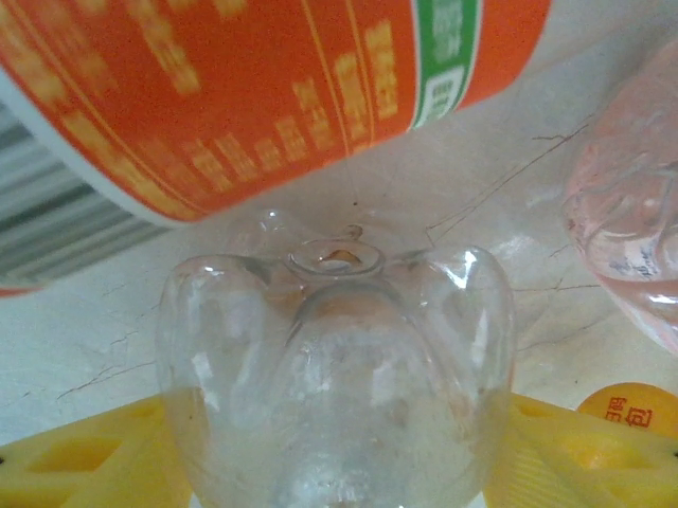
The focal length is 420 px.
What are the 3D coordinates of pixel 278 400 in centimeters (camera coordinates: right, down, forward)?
(-1.0, 2.5, 7.2)

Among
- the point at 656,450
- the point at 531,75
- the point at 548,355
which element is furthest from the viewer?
the point at 548,355

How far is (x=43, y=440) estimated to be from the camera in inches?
2.66

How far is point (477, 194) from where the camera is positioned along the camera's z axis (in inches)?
3.88

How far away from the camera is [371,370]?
73mm

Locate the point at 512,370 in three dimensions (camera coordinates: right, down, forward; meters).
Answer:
(0.050, 0.032, 0.116)

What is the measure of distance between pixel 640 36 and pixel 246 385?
0.346 ft

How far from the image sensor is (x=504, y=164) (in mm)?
96

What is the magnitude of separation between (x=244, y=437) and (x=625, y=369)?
0.111m

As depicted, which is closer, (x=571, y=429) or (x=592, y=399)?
(x=571, y=429)

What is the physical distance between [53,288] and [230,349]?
62 mm

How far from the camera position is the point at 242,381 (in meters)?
0.075

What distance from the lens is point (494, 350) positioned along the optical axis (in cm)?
10.9

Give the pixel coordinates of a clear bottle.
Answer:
(337, 350)

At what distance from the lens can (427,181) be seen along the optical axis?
0.097 metres

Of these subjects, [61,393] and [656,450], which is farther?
[61,393]

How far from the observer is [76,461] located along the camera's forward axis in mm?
71

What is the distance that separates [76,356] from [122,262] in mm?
35
